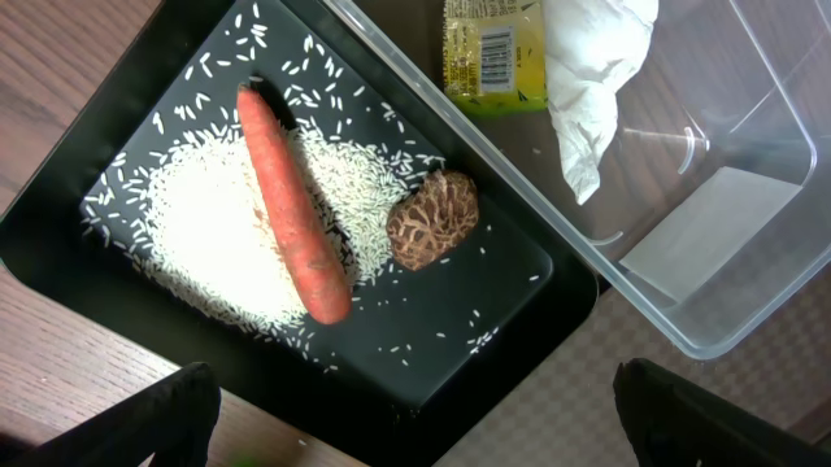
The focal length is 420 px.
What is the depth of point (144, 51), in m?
0.176
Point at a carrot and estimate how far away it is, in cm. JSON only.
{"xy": [313, 265], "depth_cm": 22.9}
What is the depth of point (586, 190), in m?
0.252
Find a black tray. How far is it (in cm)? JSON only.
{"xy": [391, 410], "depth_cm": 30.9}
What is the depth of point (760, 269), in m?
0.221
